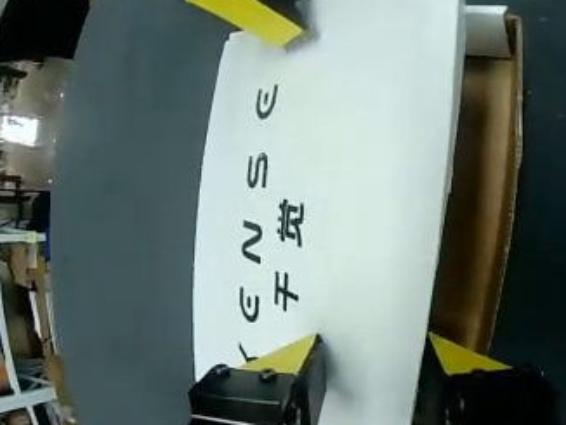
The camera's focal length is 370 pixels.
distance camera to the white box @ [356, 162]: 0.11 meters
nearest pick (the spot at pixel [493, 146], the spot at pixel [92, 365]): The spot at pixel [493, 146]
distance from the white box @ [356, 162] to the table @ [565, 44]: 0.12 meters
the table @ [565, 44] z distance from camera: 0.12 meters
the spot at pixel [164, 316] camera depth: 0.30 meters
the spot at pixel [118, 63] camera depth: 0.38 meters
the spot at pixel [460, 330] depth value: 0.12 meters
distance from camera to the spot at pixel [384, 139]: 0.10 meters
